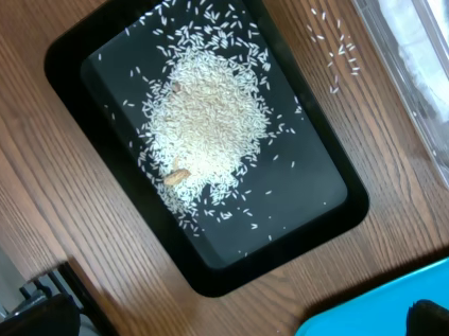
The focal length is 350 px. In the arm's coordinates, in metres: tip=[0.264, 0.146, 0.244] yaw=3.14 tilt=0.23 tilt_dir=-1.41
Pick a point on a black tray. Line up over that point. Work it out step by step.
Black tray: at (314, 207)
Where the gripper would land: (254, 169)
Offset right in the image ≈ 0.061 m
Offset up in the image ≈ -0.038 m
Image right, in the arm's axes = (cos(yaw), sin(yaw)) = (cos(3.14), sin(3.14)) = (-1.000, 0.002)
Image up, in the arm's axes = (-sin(yaw), cos(yaw)) = (-0.002, -1.000)
Move = offset right × image right + offset up × image up = 0.061 × (-1.000, 0.002) + (-0.038) × (-0.002, -1.000) = (-0.061, 0.038) m
Target = tip + move = (0.264, 0.146) + (-0.061, 0.038) = (0.203, 0.184) m
Length of the move = √((-0.061)² + 0.038²) = 0.072 m
Lined up to begin with (within 0.02 m)? 0.072 ≥ 0.02, so no
